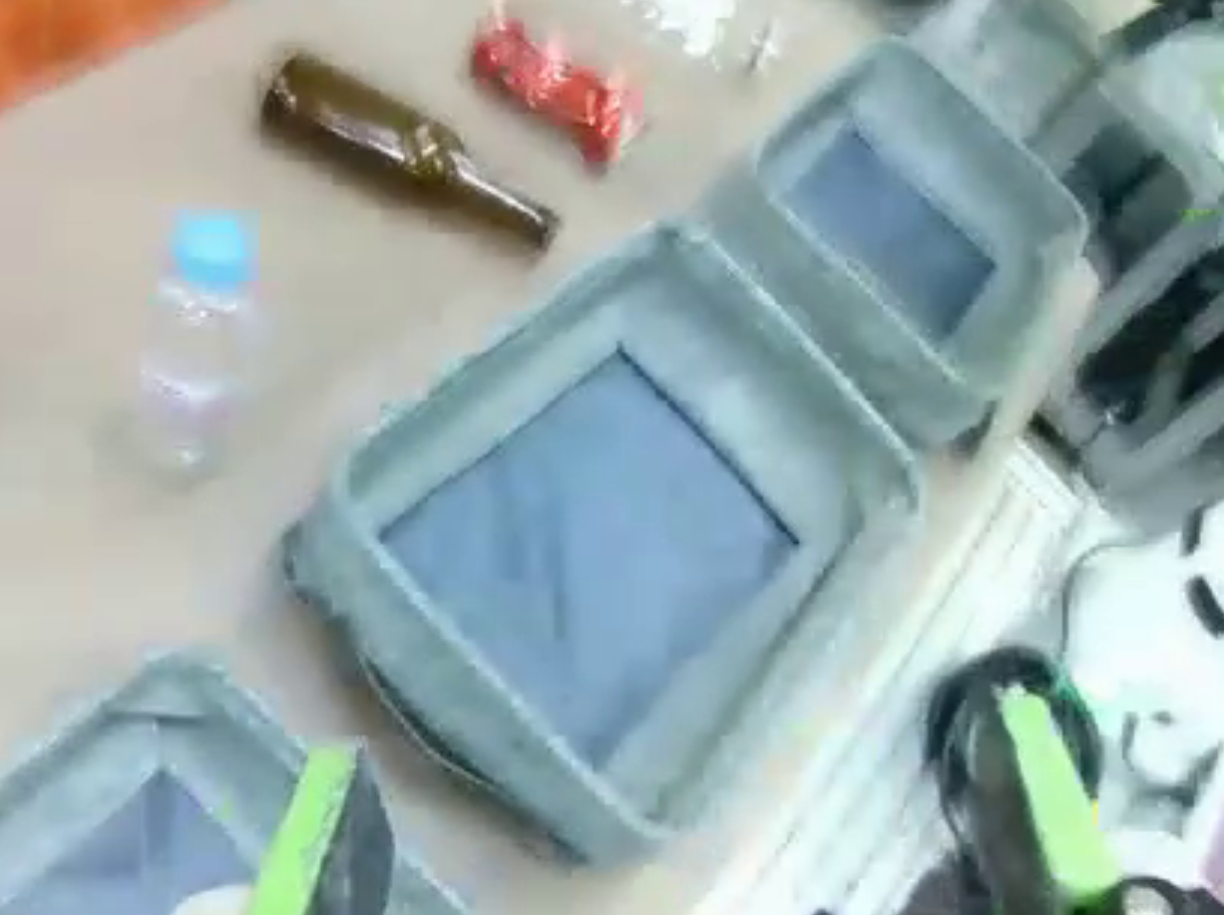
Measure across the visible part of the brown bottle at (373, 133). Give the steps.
Physical size: about 19.5 cm
Edges: (270, 82), (557, 225)
Apparent size = sqrt((557 - 270)^2 + (225 - 82)^2) = 321 px
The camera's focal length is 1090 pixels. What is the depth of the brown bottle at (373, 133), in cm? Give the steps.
Distance = focal length * physical size / apparent size = 1090 * 19.5 / 321 = 66.2 cm
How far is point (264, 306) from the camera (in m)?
0.593
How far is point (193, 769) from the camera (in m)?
0.452
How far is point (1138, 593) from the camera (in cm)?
74.2
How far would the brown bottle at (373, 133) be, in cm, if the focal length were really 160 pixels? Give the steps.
Distance = focal length * physical size / apparent size = 160 * 19.5 / 321 = 9.7 cm
